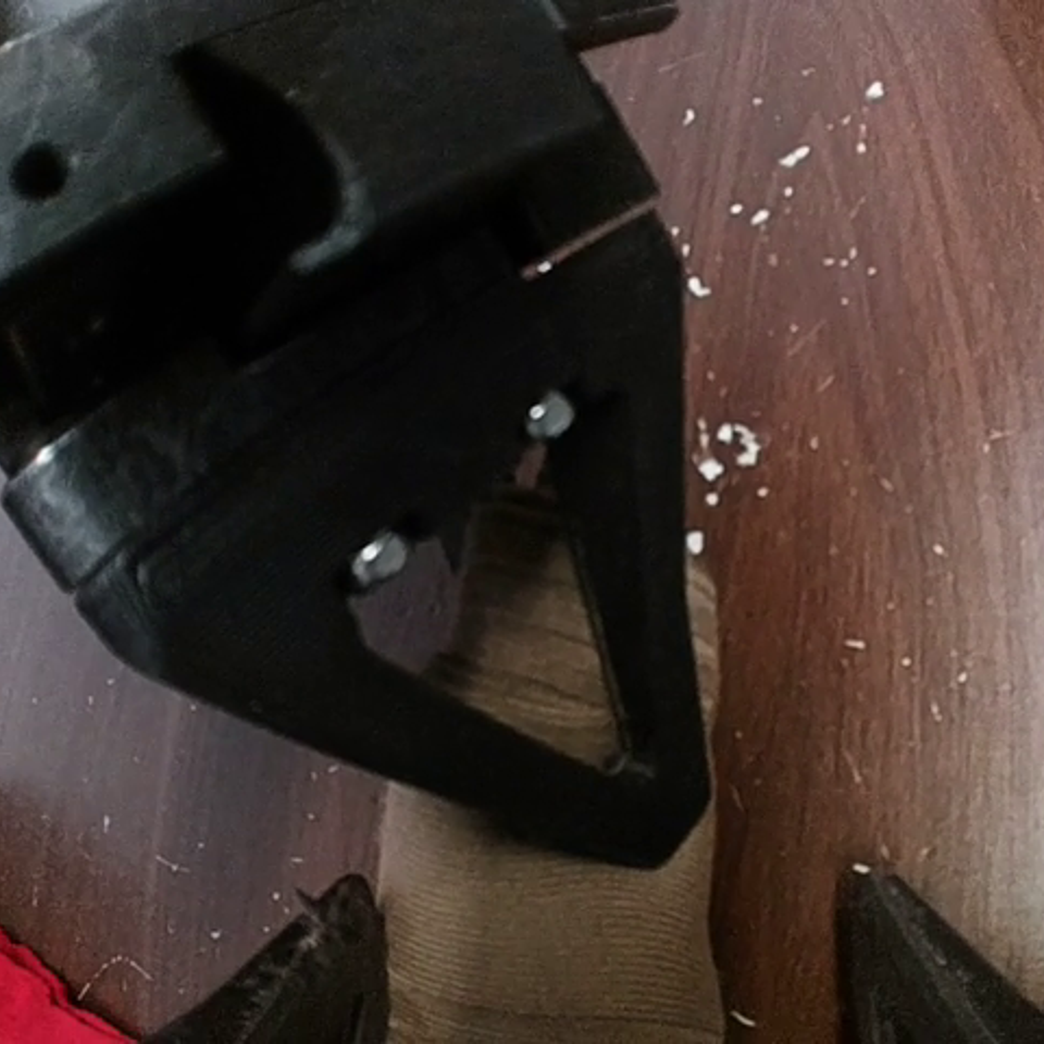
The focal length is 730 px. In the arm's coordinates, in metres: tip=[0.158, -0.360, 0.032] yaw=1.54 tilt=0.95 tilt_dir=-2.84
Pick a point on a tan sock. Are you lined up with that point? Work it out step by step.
Tan sock: pixel (518, 945)
Where the gripper would land if lowered vertically: (616, 917)
Gap right in the image: about -0.007 m
Gap up in the image: about -0.003 m
Image right, in the arm's axes = (cos(yaw), sin(yaw)) = (cos(1.54), sin(1.54)) = (0.031, 1.000)
Image up, in the arm's axes = (-sin(yaw), cos(yaw)) = (-1.000, 0.031)
Move = gap right * image right + gap up * image up = -0.007 * (0.031, 1.000) + (-0.003) * (-1.000, 0.031) = (0.003, -0.007) m
Goal = tip + move = (0.158, -0.360) + (0.003, -0.007) = (0.161, -0.367) m
Distance to move = sqrt(0.003^2 + (-0.007)^2) = 0.008 m
Lined up (within 0.02 m)? 0.008 < 0.02, so yes
